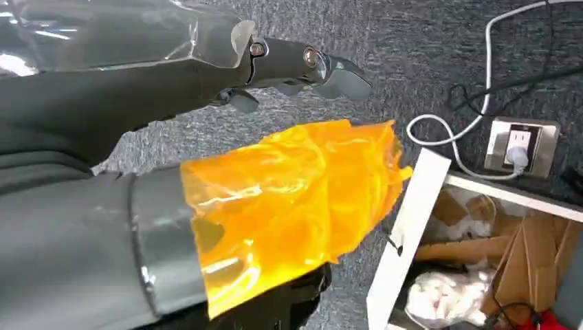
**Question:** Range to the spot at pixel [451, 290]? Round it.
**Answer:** 58 centimetres or so.

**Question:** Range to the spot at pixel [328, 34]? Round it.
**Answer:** 66 centimetres or so.

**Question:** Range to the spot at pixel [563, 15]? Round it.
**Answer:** 56 centimetres or so.

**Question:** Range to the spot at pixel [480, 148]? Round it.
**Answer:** 63 centimetres or so.

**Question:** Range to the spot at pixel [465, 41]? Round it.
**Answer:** 60 centimetres or so.

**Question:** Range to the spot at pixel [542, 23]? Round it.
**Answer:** 57 centimetres or so.

